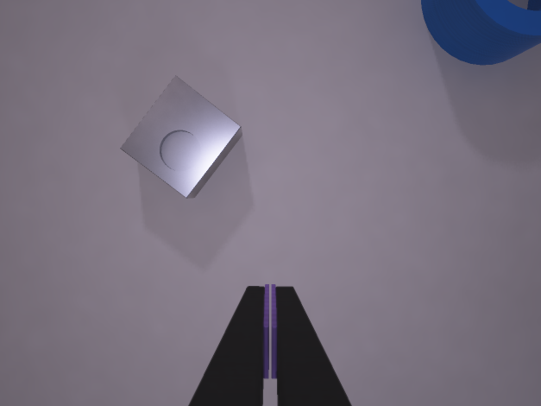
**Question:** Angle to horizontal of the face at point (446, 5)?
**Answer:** 90 deg

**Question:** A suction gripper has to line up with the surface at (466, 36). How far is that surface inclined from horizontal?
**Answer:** 90 deg

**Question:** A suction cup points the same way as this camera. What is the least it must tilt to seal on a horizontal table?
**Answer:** 4 deg

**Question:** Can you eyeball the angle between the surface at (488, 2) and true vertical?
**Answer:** 90 deg

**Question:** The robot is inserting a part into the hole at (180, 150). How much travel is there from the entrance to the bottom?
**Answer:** 0.005 m

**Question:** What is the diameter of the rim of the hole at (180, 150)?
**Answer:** 0.029 m

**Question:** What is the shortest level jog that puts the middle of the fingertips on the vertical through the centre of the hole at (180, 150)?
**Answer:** 0.091 m

